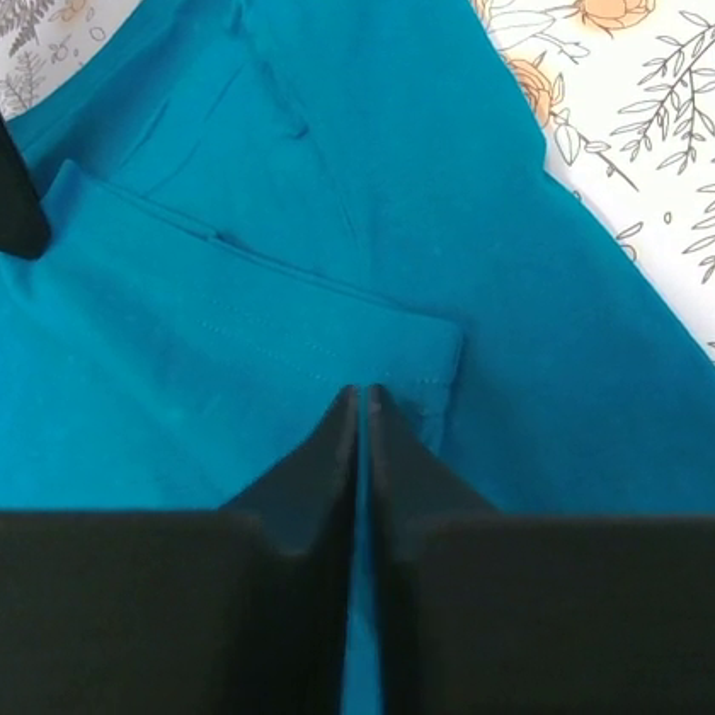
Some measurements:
To bring the tool in line with the teal cloth at (x=251, y=326), nudge it left.
Only counting the approach direction, the teal cloth at (x=251, y=326) is forward of the fingertip plane by 39 mm.
